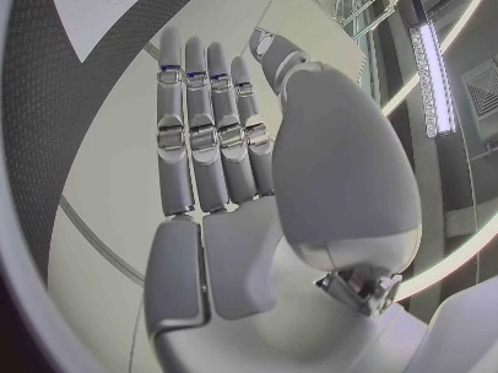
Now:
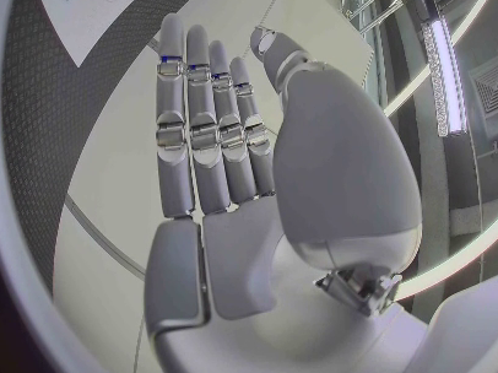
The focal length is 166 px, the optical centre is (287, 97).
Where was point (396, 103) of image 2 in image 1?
[389, 107]
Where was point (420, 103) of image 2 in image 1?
[412, 107]
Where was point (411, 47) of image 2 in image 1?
[404, 52]
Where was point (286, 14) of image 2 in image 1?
[280, 20]
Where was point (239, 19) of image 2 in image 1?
[234, 24]
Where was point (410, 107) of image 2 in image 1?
[403, 111]
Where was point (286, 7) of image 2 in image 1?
[280, 14]
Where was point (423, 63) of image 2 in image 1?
[415, 67]
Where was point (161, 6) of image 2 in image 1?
[160, 10]
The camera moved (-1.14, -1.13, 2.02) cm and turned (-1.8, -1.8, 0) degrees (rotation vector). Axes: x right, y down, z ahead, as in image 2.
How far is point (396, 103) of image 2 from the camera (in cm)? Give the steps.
In image 1: (389, 107)
Lens distortion: too large to triangulate
Depth ≈ 151.8 cm
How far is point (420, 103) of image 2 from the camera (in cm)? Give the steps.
In image 1: (412, 107)
Lens distortion: too large to triangulate
Depth ≈ 212.3 cm
